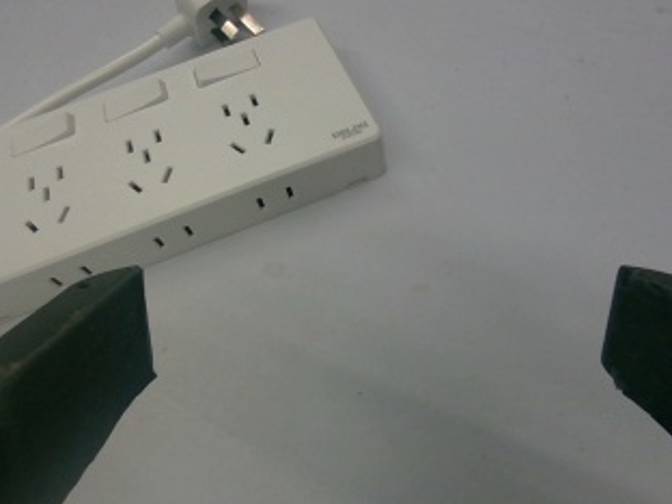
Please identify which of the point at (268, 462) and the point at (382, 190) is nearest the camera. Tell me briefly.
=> Going with the point at (268, 462).
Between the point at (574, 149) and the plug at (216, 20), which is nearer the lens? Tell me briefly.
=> The nearer one is the point at (574, 149).
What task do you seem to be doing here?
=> You seem to be reaching with an open gripper towards a power strip on the surface, perhaps to pick it up or handle it.
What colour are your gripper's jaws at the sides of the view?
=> Very dark green, almost black
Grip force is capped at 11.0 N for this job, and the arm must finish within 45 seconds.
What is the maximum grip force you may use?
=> 11.0 N
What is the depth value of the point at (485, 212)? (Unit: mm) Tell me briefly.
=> Maybe 186 millimeters.
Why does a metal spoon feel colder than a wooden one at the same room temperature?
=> Metal conducts heat away from your hand faster than wood does.
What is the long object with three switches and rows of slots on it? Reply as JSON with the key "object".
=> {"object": "power strip"}
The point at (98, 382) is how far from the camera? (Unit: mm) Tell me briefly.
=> About 73 millimeters from the camera.
